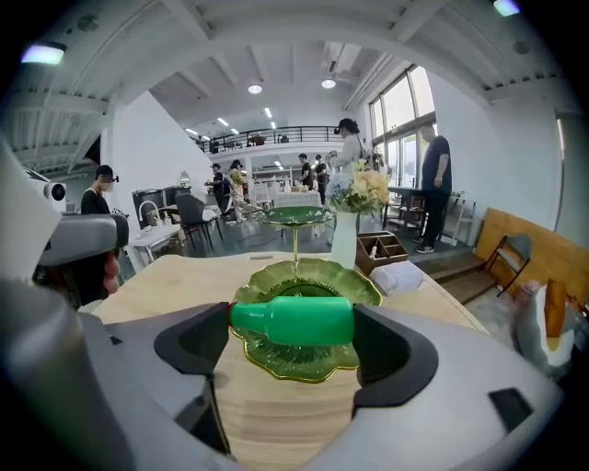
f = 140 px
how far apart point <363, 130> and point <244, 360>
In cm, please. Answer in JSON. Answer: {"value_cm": 663}
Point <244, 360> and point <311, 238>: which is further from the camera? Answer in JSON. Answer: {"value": "point <311, 238>"}
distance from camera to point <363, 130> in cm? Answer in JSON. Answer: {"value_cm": 430}
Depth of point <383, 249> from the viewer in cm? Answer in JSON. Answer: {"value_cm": 49}
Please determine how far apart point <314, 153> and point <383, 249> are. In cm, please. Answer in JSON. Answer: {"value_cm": 596}
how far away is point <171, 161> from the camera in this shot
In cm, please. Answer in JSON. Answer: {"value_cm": 242}
